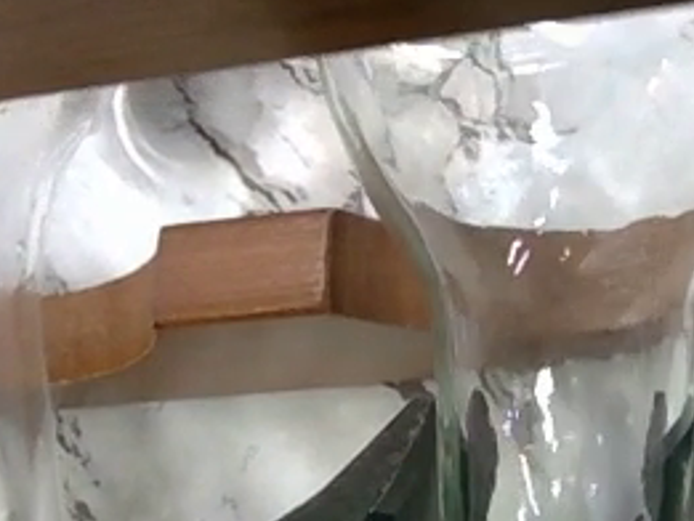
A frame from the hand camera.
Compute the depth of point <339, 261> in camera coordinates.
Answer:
16.2 cm
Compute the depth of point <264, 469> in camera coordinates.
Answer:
19.9 cm
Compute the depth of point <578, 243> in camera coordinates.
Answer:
12.5 cm
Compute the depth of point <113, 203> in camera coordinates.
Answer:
22.4 cm
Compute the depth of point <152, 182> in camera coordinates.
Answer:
22.2 cm
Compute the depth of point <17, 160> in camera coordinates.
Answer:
17.6 cm
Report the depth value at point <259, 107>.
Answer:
21.8 cm
